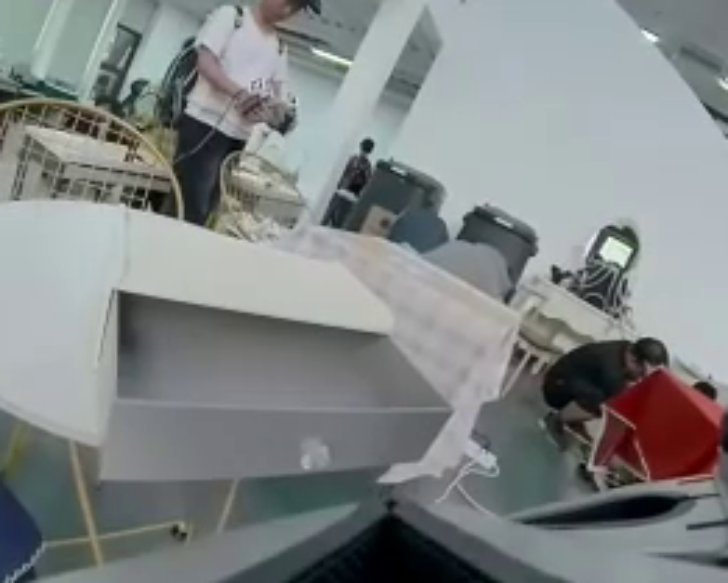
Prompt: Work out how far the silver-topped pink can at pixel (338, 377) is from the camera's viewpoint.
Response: No silver-topped pink can visible.

